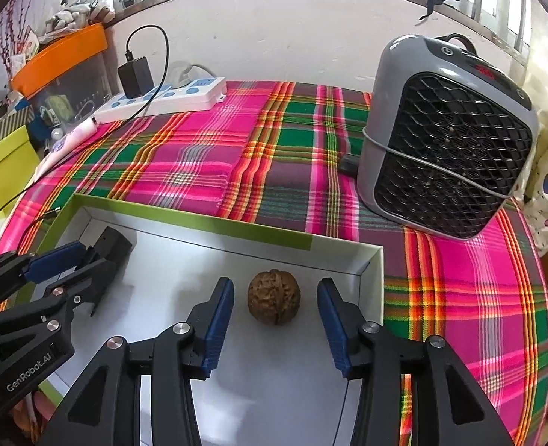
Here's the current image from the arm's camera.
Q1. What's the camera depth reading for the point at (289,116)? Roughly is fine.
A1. 0.26 m

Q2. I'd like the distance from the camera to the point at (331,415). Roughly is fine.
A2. 0.09 m

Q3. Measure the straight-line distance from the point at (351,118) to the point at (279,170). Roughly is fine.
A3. 0.14 m

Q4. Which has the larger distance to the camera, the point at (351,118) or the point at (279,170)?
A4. the point at (351,118)

